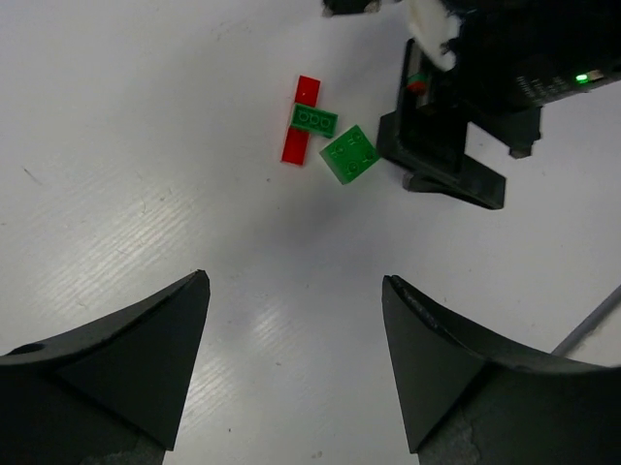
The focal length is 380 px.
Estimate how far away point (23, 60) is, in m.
0.251
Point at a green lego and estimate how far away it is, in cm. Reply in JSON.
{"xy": [350, 155], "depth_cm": 28.0}
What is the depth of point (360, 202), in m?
0.302
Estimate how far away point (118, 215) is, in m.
0.267
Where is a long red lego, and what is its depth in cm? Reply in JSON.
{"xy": [307, 94], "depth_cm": 27.2}
